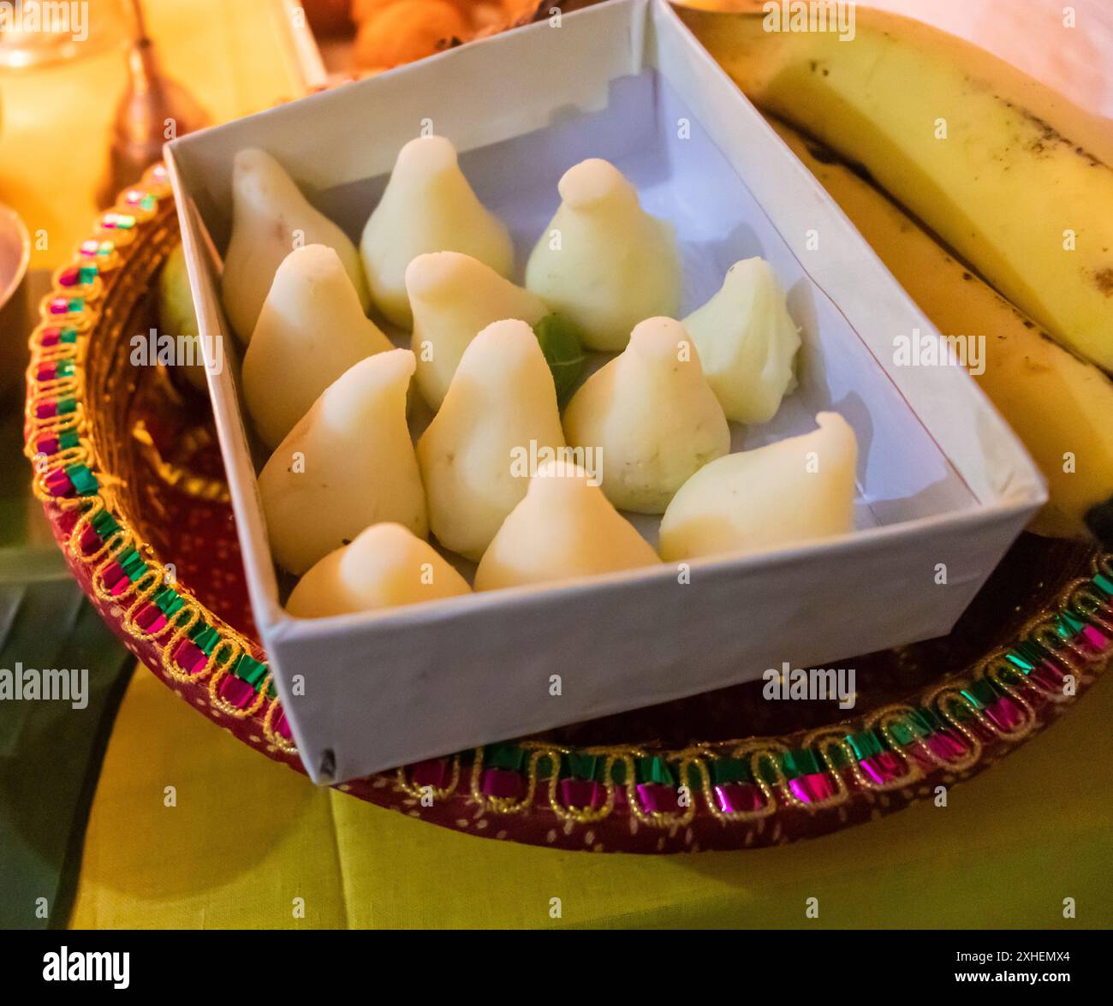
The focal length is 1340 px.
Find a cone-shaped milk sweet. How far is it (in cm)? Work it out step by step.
Position in the image: (489, 437)
Edge pixels: (453, 550), (524, 323)
Apparent span = √((524 − 453)² + (550 − 323)²) = 238 px
Actual span ≈ 4.6 cm
Distance = focal length × actual span / apparent span = 1340 × 4.6 / 238 = 25.9 cm
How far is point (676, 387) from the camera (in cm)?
26.1
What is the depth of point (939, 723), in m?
0.251
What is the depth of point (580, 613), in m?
0.219
